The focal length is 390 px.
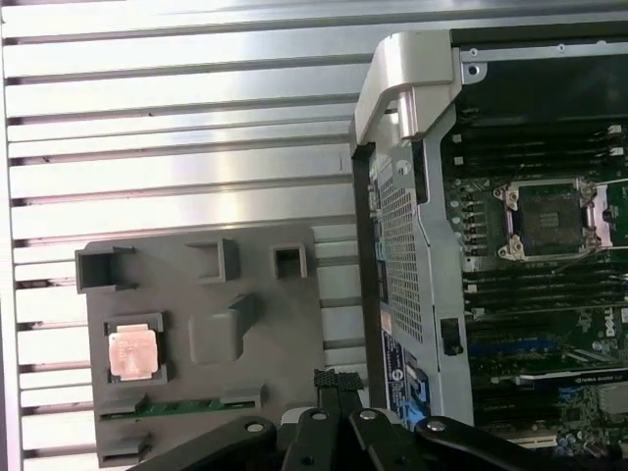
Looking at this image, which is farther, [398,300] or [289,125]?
[289,125]

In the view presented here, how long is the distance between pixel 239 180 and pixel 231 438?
0.985 ft

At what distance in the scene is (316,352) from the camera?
366 mm

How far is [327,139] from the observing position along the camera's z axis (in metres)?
0.38

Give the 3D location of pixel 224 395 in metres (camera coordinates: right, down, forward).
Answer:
(-0.082, 0.142, 0.353)

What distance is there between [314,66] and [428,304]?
27.4 cm

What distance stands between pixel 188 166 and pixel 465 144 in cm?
26.4

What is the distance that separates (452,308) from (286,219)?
0.673 feet

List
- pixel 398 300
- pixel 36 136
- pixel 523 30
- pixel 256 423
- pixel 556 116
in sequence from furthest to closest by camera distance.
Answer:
pixel 36 136 → pixel 556 116 → pixel 398 300 → pixel 523 30 → pixel 256 423

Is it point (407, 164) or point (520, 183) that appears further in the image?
point (520, 183)

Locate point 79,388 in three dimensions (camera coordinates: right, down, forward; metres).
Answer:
(-0.222, 0.140, 0.365)

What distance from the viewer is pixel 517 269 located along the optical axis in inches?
14.17

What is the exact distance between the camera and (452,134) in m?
0.35

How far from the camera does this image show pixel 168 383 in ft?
1.18

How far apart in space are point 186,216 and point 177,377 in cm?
15.2

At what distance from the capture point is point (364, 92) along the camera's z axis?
27.5cm

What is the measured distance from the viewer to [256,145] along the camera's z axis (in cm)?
37.8

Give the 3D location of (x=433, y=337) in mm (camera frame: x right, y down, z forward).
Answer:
(65, 52, 210)

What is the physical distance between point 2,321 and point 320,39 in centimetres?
40.9

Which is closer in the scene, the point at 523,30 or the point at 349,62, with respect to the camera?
the point at 523,30

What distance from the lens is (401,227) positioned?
0.26 m

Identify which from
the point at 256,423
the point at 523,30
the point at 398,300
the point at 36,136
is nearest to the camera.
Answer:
the point at 256,423

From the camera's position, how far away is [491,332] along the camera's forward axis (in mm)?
357
